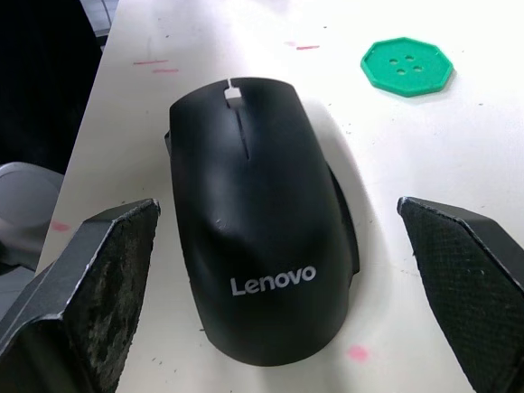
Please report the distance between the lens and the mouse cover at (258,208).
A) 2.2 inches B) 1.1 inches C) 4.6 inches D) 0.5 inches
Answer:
C
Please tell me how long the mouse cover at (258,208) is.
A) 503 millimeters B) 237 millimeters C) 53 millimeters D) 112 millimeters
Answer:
D
